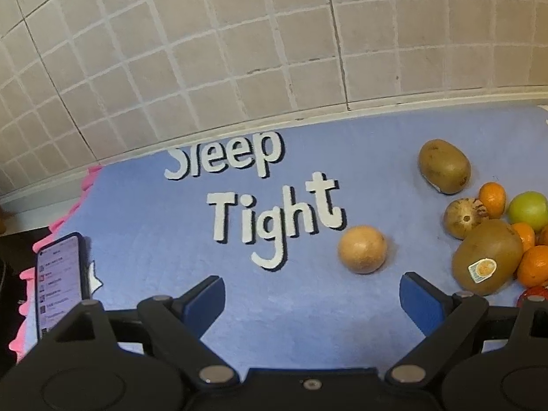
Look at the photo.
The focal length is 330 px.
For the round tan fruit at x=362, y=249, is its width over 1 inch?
Yes.
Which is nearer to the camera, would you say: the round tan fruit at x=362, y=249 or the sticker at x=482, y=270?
The sticker.
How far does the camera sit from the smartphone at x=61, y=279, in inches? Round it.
11 inches.
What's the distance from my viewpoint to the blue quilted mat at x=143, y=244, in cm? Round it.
34 centimeters.
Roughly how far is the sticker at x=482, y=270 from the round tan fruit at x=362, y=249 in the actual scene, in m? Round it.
0.11 meters.
